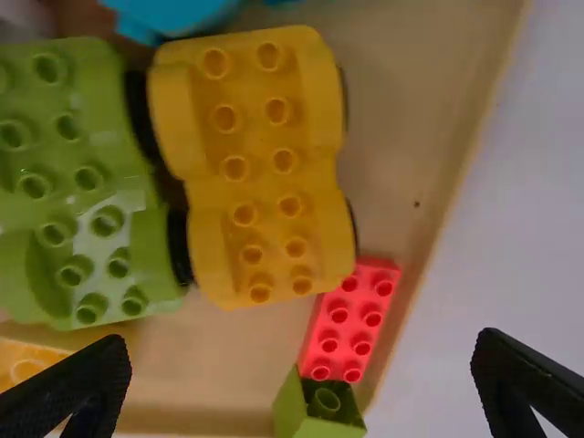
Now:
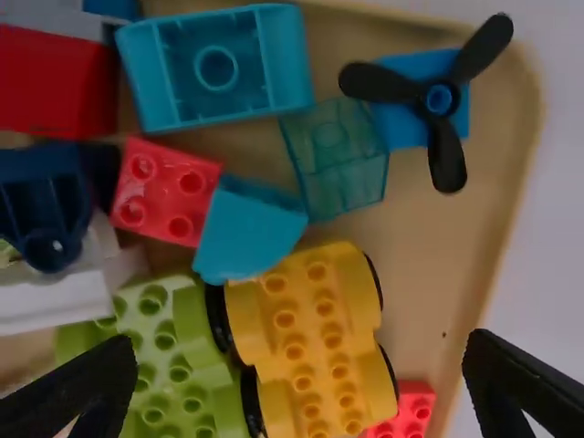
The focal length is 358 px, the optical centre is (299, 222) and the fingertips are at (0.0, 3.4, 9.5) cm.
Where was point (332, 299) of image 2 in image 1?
[287, 101]
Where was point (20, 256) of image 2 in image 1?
out of view
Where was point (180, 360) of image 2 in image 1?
[89, 158]
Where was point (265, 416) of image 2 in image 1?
[196, 255]
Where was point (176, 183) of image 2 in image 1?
out of view
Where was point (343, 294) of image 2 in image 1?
[301, 97]
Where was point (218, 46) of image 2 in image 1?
out of view
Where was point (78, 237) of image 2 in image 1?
out of view
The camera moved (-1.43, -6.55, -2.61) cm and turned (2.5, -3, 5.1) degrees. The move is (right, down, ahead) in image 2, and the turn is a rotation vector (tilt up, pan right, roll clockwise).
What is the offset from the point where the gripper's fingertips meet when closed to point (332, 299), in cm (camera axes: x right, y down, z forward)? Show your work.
Match in image 1: (287, 101)
Lens distortion: small
With the camera's turn undone = (287, 101) rotated by (-2.5, 3, -5.1) degrees = (296, 119)
Shift in y = 119 - 299 = -180 px
Pixels from centre = 119 - 222 = -103 px
Depth = (focal length * move down - pixels from centre * move ahead) / shift = (358 * (-6.55) - (-103) * (-2.61)) / (-180) = (-2344.9 - 268.83) / (-180) = -2613.73 / (-180) = 14.5 cm
Right of the camera = (x - centre x) * depth / focal length = (332 - 299) * 14.5 / 358 = 1.3 cm
Down from the camera = (y - centre y) * depth / focal length = (299 - 222) * 14.5 / 358 = 3.1 cm
From the fingertips = (right, down, depth) - fingertips = (1.3, 3.1, 14.5) - (0.0, 3.4, 9.5) = (1.3, -0.3, 5.0) cm
Between the fingers? no
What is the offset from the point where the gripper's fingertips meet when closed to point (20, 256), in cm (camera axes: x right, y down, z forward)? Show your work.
Match in image 1: out of view, so can't triangulate
Depth ≈ 12.3 cm
Right of the camera = (x - centre x) * depth / focal length = (20 - 299) * 12.3 / 358 = -9.6 cm
Down from the camera = (y - centre y) * depth / focal length = (256 - 222) * 12.3 / 358 = 1.2 cm
From the fingertips = (right, down, depth) - fingertips = (-9.6, 1.2, 12.3) - (0.0, 3.4, 9.5) = (-9.6, -2.2, 2.8) cm
Between the fingers? no
